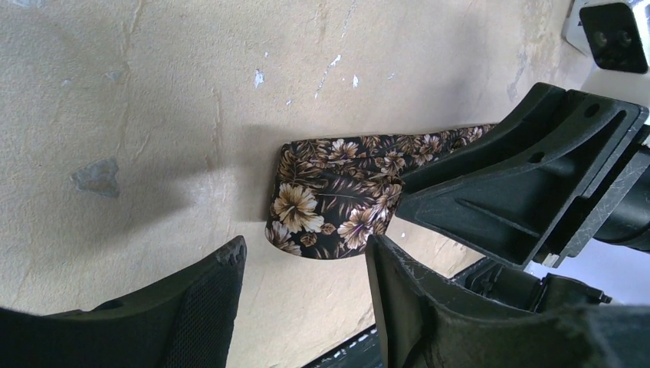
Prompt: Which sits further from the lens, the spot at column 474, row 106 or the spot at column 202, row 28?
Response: the spot at column 474, row 106

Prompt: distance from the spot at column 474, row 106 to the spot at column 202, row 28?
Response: 0.278m

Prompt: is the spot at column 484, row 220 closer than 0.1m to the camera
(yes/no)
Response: no

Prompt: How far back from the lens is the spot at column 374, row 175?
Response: 0.225m

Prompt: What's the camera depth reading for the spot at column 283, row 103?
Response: 0.181m

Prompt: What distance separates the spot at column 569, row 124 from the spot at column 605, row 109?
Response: 0.017m

